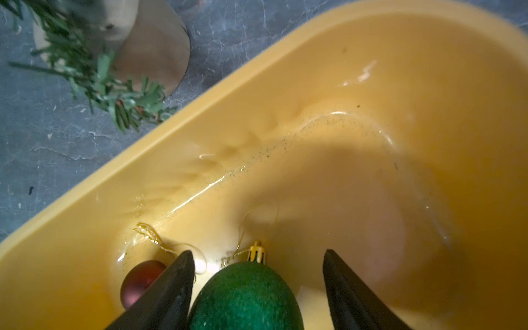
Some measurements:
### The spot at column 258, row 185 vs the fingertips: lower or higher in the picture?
higher

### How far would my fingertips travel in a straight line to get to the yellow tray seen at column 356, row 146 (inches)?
3.4 inches

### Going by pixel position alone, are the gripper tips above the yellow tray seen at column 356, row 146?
no

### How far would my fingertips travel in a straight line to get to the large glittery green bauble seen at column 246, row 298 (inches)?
0.9 inches

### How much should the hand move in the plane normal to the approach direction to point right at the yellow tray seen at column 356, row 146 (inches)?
right: 2.3 inches, then up: 1.7 inches

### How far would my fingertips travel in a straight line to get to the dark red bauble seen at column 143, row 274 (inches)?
3.2 inches

